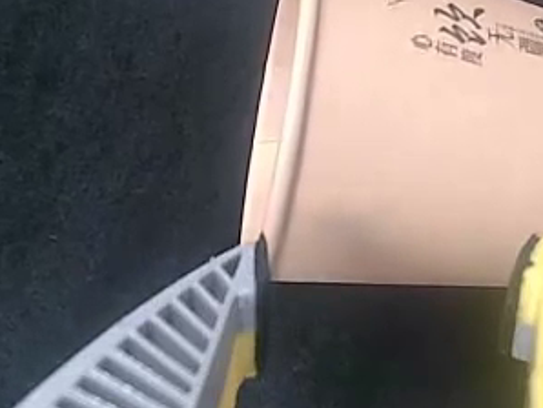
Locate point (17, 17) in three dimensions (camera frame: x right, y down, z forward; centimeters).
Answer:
(-6.5, -4.8, 21.9)

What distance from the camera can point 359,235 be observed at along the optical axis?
0.487 ft

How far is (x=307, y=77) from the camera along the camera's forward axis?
0.134m

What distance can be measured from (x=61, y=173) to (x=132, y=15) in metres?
0.045

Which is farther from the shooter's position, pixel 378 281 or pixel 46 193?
pixel 46 193

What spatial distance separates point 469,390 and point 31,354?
10.7cm

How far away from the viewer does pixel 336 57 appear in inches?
5.37

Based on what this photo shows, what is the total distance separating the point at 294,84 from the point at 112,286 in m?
0.096

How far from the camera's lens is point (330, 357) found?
20.6 centimetres

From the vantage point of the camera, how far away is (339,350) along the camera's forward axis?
20.6 cm

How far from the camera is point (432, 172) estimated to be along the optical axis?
14.4 cm

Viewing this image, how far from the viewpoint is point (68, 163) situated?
215mm

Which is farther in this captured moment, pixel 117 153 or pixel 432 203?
pixel 117 153

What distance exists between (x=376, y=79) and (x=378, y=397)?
95 mm

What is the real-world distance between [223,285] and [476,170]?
53 mm

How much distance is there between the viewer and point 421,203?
0.479 ft

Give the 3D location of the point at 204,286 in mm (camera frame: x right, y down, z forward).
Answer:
(-9, 12, 122)

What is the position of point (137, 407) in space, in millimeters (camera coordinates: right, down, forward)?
(-15, 23, 97)

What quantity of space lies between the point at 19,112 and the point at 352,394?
0.110 metres

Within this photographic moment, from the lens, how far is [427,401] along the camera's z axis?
203 millimetres
